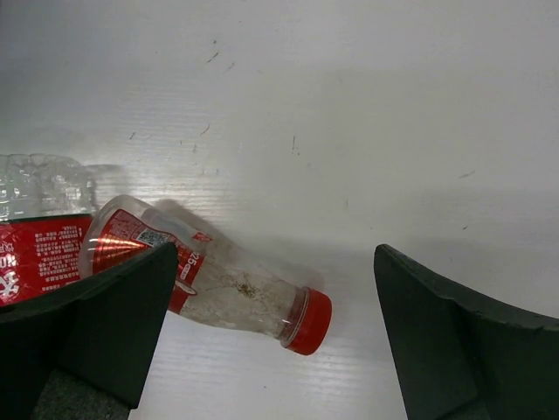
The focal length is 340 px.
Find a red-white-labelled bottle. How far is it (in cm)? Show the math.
Location: (224, 290)
Edge pixels: (89, 230), (328, 324)
Size in pixels = √((328 − 89)² + (324 − 230)²) = 257 px
Real size ≈ 14.3 cm
Depth = focal length × real size ÷ size in pixels = 340 × 14.3 ÷ 257 = 18.9 cm
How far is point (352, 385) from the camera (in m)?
0.235
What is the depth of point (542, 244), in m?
0.233
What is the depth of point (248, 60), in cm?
24.1
